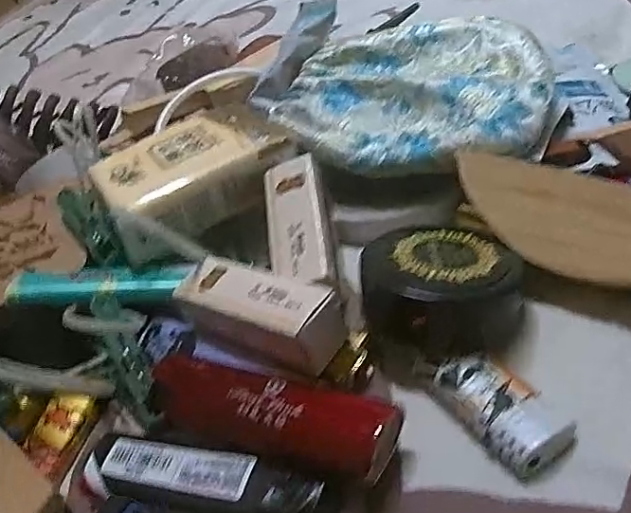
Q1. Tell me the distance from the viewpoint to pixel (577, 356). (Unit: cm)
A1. roughly 15.2 centimetres

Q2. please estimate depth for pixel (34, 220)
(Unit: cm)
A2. roughly 24.5 centimetres

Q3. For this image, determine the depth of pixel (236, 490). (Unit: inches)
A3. roughly 5.6 inches

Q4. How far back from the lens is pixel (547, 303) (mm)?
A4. roughly 169 millimetres

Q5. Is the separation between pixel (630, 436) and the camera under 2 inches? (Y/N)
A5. N

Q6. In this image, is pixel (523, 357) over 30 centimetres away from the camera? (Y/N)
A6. N

